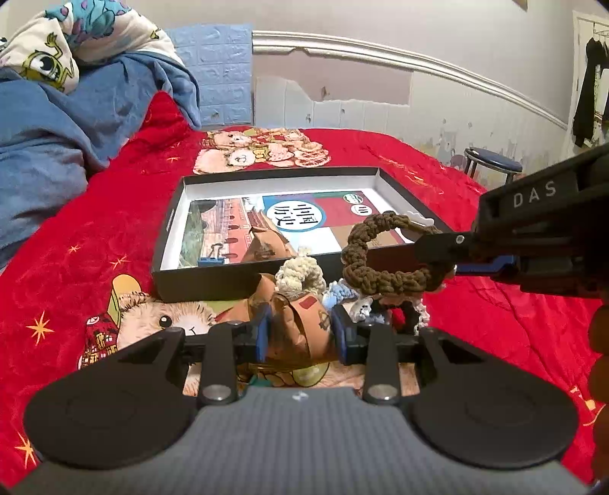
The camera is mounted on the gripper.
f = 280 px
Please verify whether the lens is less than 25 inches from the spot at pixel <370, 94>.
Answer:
No.
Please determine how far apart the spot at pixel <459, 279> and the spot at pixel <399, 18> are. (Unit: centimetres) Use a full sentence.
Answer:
The spot at pixel <459, 279> and the spot at pixel <399, 18> are 124.6 centimetres apart.
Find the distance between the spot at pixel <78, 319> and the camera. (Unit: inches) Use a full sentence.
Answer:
Along the camera's viewing axis, the spot at pixel <78, 319> is 7.9 inches out.
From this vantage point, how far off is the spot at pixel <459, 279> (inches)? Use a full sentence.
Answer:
The spot at pixel <459, 279> has a depth from the camera of 11.3 inches.
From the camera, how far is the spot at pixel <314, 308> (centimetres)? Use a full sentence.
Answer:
Measured from the camera, the spot at pixel <314, 308> is 13.2 centimetres away.
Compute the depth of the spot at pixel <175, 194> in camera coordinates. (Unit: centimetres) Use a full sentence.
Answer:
Relative to the camera, the spot at pixel <175, 194> sits at a depth of 35.4 centimetres.
